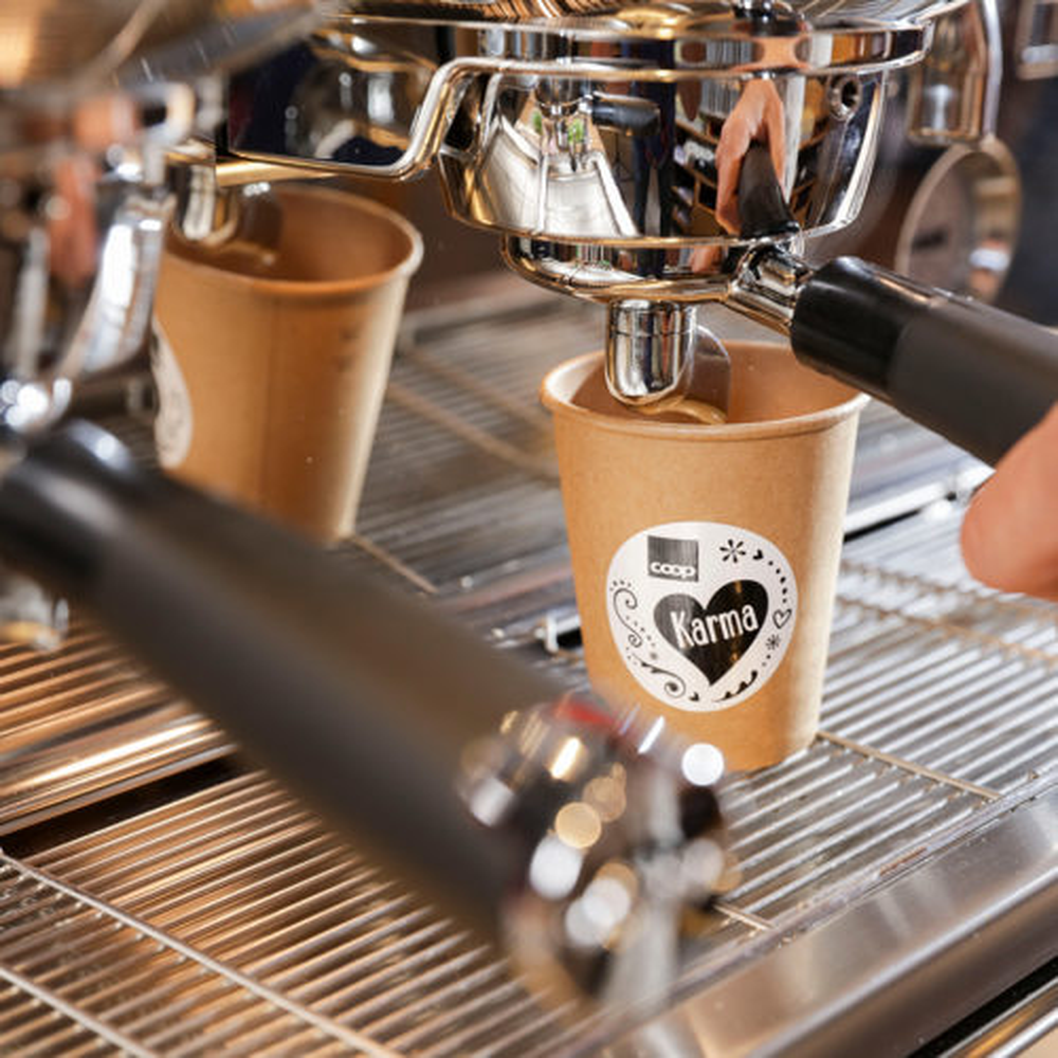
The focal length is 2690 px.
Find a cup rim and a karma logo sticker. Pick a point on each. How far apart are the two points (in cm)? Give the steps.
Cup rim: at (688, 430), depth ≈ 64.7 cm
Karma logo sticker: at (701, 612), depth ≈ 65.5 cm
Gap across the image ≈ 4.4 cm
Depth gap = 65.5 − 64.7 = 0.8 cm
Total distance = √(gap across the image² + depth gap²) = √(4.4² + 0.8²) = 4.5 cm
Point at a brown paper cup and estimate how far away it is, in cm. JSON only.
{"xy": [712, 549], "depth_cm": 65.3}
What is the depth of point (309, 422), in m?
0.767
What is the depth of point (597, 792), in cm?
45.0
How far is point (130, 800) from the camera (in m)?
0.672
